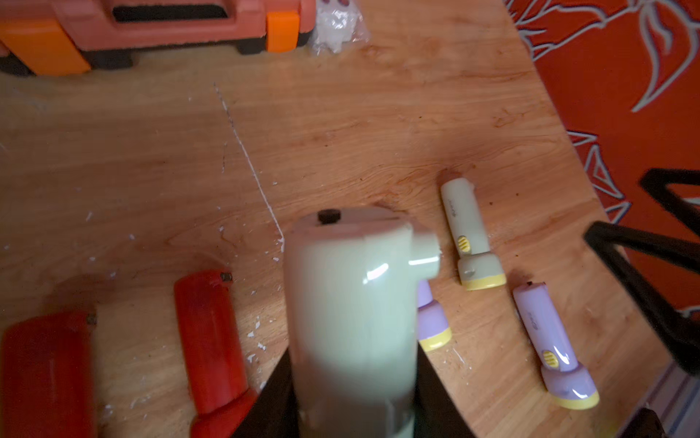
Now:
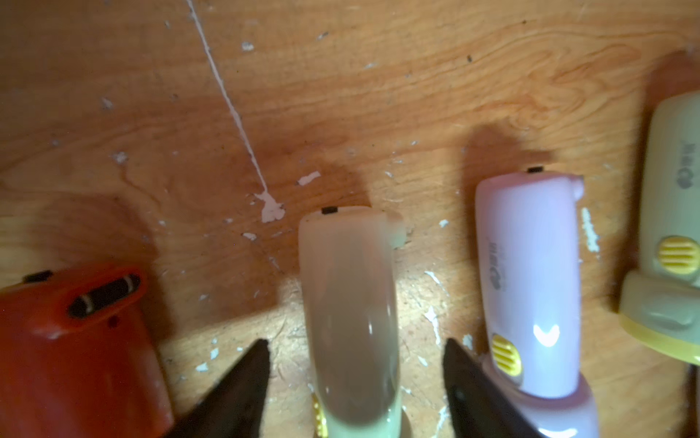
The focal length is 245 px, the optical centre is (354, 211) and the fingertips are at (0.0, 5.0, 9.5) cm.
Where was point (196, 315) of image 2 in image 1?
[249, 303]
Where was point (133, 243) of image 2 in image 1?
[222, 267]
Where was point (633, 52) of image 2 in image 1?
[426, 171]
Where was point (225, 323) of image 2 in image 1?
[264, 306]
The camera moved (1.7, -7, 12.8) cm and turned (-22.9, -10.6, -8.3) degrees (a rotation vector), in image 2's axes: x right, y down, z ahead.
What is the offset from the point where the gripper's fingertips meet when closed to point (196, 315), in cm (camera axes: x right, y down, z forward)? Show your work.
In image 1: (249, 303)
Lens distortion: small
Corrected for the turn = (249, 303) rotated by (22.9, 10.6, 8.3) degrees = (299, 188)
Parallax in y = 188 - 315 = -127 px
Pixels from centre = 188 - 211 = -23 px
Depth = (focal length · move down - pixels from centre · move ahead) / parallax = (245 · (-7) - (-23) · 12.8) / (-127) = (-1715 - (-294.4)) / (-127) = -1420.6 / (-127) = 11.2 cm
Right of the camera ≈ -7.2 cm
Down from the camera ≈ 4.5 cm
From the fingertips = (right, down, depth) - fingertips = (-7.2, 4.5, 11.2) - (0.0, 5.0, 9.5) = (-7.2, -0.5, 1.7) cm
Would closing now pinch that exact spot? no
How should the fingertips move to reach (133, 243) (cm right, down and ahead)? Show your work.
In image 1: (222, 267)
Lens distortion: small
Corrected for the turn = (222, 267) rotated by (22.9, 10.6, 8.3) degrees = (276, 152)
Parallax in x = 276 - 133 = 143 px
Pixels from centre = 276 - 354 = -78 px
Depth = (focal length · move right - pixels from centre · move ahead) / parallax = (245 · 1.7 - (-78) · 12.8) / 143 = (416.5 - (-998.4)) / 143 = 1414.9 / 143 = 9.9 cm
Right of the camera = (x - centre x) · depth / focal length = (133 - 354) · 9.9 / 245 = -8.9 cm
Down from the camera = (y - centre y) · depth / focal length = (243 - 211) · 9.9 / 245 = 1.3 cm
From the fingertips = (right, down, depth) - fingertips = (-8.9, 1.3, 9.9) - (0.0, 5.0, 9.5) = (-8.9, -3.7, 0.4) cm
Would closing now pinch that exact spot? no
